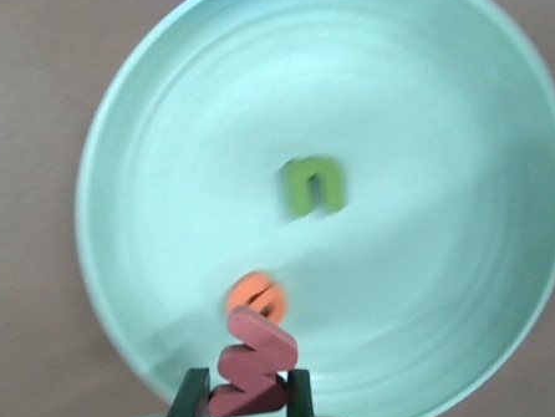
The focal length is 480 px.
point (247, 412) range from camera ... 15.7 centimetres
the green plate at (441, 111) z distance from camera ... 20.3 centimetres
sensor-to-point (238, 148) distance ... 19.9 centimetres
point (349, 0) distance from lens ... 18.3 centimetres
